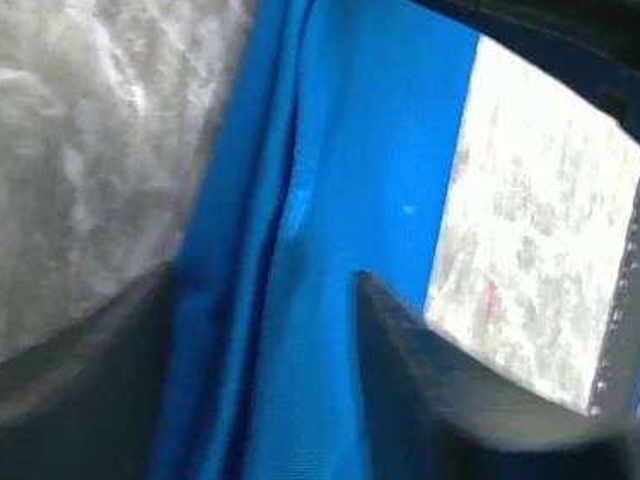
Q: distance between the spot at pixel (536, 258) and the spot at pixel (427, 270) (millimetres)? About 97 mm apart.
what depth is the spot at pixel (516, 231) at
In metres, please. The depth is 0.275 m.
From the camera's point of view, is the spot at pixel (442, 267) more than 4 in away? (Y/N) Y.
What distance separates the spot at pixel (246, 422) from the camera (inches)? Looks like 6.6 in.
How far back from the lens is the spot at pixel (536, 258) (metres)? Estimated at 0.291 m.
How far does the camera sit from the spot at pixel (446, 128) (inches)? The spot at pixel (446, 128) sits about 8.3 in away.
